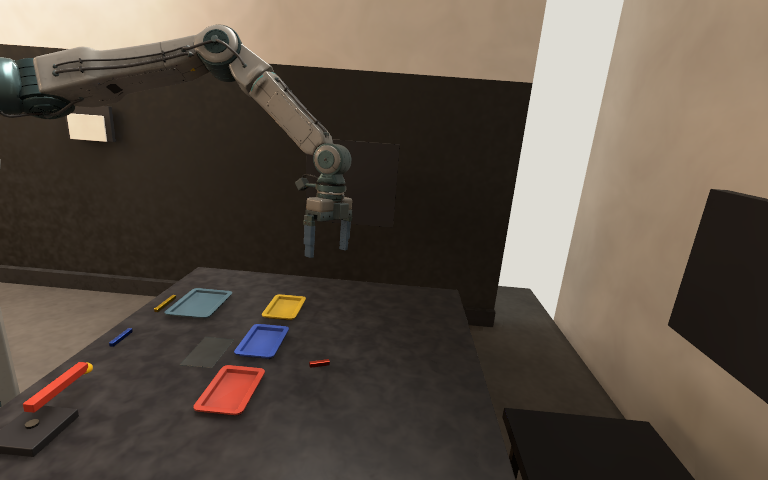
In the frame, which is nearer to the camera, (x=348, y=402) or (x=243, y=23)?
(x=348, y=402)

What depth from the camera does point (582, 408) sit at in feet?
6.876

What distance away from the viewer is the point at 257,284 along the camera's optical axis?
1.423 m

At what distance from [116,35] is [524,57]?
8.256 feet

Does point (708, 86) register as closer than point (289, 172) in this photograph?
Yes

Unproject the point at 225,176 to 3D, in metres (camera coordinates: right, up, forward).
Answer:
(-1.074, 0.430, 2.705)

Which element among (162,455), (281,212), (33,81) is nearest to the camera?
(162,455)

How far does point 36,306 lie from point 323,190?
113.80 inches

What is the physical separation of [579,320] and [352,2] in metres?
2.448

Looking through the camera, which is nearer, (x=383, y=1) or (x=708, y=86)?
(x=708, y=86)

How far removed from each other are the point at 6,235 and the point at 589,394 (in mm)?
4062

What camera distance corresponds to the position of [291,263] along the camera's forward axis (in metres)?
2.863

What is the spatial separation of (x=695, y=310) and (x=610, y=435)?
18.46 inches

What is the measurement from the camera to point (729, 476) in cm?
141.6

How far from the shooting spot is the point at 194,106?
8.472ft

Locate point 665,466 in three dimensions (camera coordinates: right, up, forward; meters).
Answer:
(0.812, -0.653, 1.151)

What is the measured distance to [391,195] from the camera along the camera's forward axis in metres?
2.020

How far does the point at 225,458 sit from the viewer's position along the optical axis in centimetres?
71.1

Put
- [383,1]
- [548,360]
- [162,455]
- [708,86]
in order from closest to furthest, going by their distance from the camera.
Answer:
[162,455] < [708,86] < [383,1] < [548,360]

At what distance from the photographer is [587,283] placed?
256.4 cm

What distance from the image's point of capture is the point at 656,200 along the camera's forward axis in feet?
6.388

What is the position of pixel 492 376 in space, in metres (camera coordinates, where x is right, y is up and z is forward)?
(0.627, -0.789, 2.306)

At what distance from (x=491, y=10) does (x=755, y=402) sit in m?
2.223
